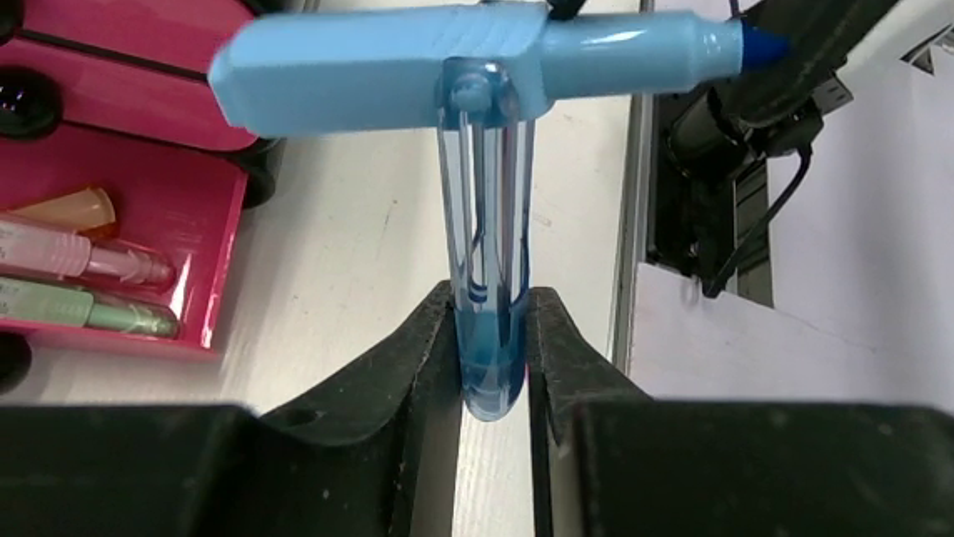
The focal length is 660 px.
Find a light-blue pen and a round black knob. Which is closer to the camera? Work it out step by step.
Light-blue pen: pixel (472, 74), depth ≈ 8.2 cm
Round black knob: pixel (30, 104), depth ≈ 25.3 cm
Compare the depths: 8.2 < 25.3
Answer: light-blue pen
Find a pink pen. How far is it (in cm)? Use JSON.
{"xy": [35, 249], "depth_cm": 29.1}
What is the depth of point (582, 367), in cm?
9.4
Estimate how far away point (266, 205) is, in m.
0.375
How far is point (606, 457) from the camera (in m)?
0.033
